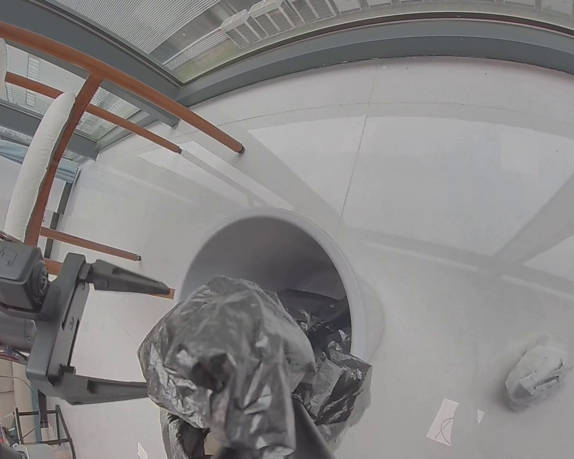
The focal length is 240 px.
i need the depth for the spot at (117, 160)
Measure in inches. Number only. 50.4
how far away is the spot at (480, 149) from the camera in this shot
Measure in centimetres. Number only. 34.5
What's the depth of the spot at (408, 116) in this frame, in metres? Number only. 0.430
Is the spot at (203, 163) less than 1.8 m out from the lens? yes
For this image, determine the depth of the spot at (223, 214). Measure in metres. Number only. 0.615
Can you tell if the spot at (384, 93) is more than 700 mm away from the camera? no
